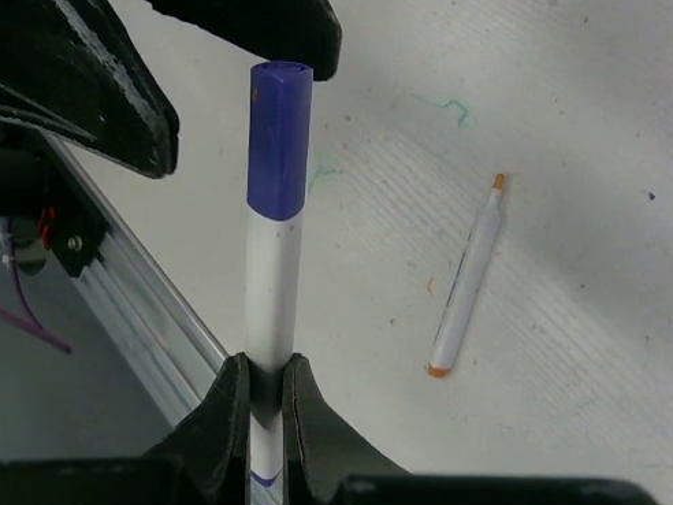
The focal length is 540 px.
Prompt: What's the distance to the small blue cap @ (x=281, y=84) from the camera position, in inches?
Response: Approximately 3.9 in.

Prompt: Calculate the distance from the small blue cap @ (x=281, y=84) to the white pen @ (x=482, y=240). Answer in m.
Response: Approximately 0.210 m.

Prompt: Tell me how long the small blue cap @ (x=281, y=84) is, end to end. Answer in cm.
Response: Approximately 3.1 cm.

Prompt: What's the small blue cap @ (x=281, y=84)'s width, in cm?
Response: Approximately 1.2 cm.

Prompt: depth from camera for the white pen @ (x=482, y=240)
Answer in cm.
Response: Approximately 27.9 cm.

